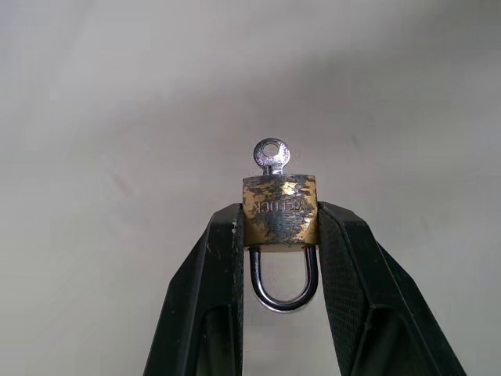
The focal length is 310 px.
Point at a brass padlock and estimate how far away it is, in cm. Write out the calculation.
Pixel: (280, 207)
Edges: (277, 139), (284, 312)
Size in the image = sqrt((284 - 277)^2 + (312 - 139)^2) = 173 px
True size: about 5.3 cm
Depth = focal length * true size / size in the image = 310 * 5.3 / 173 = 9.5 cm
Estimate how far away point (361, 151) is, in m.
0.140
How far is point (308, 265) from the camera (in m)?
0.092
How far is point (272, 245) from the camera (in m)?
0.089
